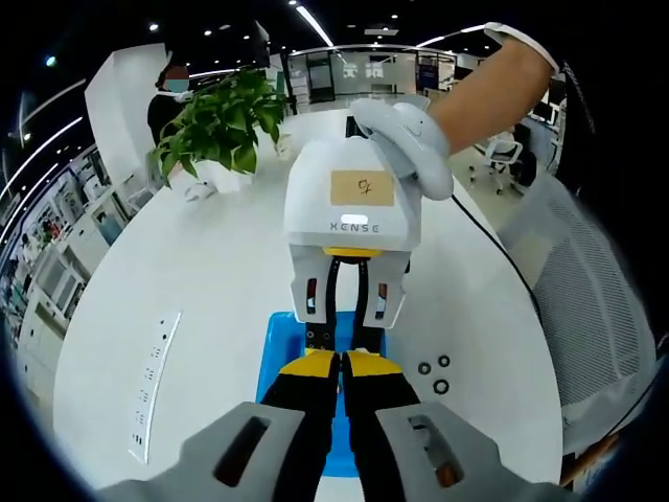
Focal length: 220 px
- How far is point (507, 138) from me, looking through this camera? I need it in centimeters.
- 140.8 centimeters.
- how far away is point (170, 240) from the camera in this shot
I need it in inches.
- 17.7 inches.
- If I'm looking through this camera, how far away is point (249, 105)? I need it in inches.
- 16.2 inches.
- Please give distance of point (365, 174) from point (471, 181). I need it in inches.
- 94.3 inches.
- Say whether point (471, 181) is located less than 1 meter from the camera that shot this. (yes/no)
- No.
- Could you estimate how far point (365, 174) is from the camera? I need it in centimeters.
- 8.9 centimeters.
